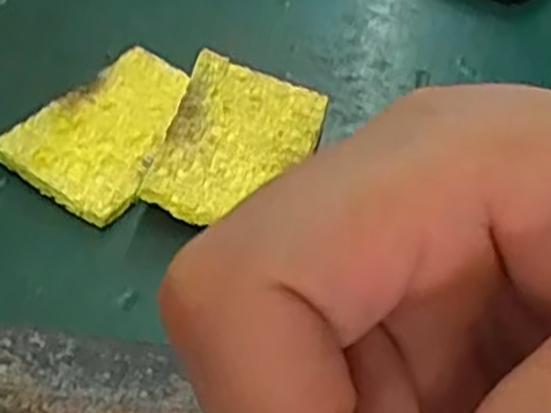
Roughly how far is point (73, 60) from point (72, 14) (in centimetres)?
2.3

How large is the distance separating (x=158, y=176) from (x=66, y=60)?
0.226 ft

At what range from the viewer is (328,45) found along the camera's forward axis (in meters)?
0.27

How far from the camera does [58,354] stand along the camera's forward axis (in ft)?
0.59

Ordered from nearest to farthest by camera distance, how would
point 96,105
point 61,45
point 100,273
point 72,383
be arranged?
point 72,383
point 100,273
point 96,105
point 61,45

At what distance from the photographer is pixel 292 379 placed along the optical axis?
0.09m

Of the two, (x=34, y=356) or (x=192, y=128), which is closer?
(x=34, y=356)

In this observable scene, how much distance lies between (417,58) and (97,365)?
0.14 m

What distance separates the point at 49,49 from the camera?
26.3 centimetres

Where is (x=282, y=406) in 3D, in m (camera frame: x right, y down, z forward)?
(0.001, 0.021, 0.093)

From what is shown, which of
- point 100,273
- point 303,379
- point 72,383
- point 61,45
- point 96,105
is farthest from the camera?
point 61,45

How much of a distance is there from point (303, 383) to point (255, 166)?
0.448 ft

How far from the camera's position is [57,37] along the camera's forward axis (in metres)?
0.27

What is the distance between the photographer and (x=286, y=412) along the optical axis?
0.303 ft

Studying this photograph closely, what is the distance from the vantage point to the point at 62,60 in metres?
0.26

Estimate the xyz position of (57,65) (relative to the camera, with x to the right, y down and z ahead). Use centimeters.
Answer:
(-6.5, -4.2, 25.8)

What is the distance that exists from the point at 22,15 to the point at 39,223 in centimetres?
8.6

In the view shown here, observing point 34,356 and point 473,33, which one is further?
point 473,33

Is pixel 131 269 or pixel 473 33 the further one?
pixel 473 33

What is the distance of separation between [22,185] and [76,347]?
0.200 ft

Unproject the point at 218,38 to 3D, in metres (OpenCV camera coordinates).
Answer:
(-0.018, -0.053, 0.273)

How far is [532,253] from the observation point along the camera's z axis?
0.11 m

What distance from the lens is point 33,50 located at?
0.26 meters
